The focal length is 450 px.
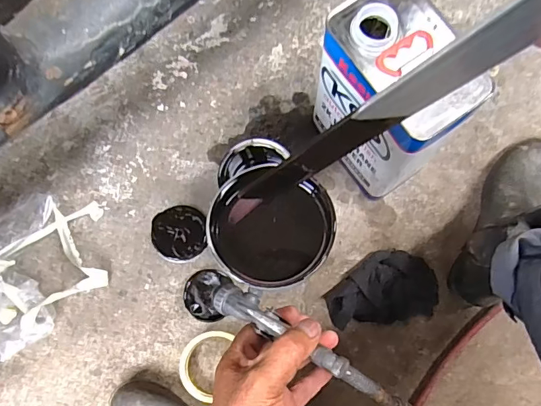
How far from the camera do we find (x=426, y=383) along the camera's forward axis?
0.610 m

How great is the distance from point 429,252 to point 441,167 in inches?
5.17

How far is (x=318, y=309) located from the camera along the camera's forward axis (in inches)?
25.46

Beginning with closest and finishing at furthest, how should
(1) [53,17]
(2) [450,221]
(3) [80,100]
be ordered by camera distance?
1. (1) [53,17]
2. (2) [450,221]
3. (3) [80,100]

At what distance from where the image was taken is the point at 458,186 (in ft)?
2.221

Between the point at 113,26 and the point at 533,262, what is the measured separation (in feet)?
1.500

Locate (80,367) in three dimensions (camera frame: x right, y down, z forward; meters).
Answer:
(-0.271, 0.237, 0.638)

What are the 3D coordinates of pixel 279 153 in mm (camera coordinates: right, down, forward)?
(13, -61, 585)

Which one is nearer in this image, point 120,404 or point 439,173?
point 120,404

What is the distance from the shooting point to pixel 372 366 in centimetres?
62.6

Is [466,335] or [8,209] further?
[8,209]

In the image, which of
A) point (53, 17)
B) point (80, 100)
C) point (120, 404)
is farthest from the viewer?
point (80, 100)

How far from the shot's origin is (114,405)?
58.7 cm

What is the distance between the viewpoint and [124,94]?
740 mm

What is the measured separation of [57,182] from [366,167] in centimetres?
46.5

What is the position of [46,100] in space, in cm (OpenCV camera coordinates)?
(-13.0, -5.9, 27.7)

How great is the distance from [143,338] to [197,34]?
480 millimetres

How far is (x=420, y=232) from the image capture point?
66.3 centimetres

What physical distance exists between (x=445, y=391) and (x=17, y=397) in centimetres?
60.6

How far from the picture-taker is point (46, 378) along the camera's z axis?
633 mm

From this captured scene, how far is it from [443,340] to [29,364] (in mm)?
593

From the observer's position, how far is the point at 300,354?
300mm

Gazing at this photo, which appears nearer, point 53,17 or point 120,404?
point 53,17
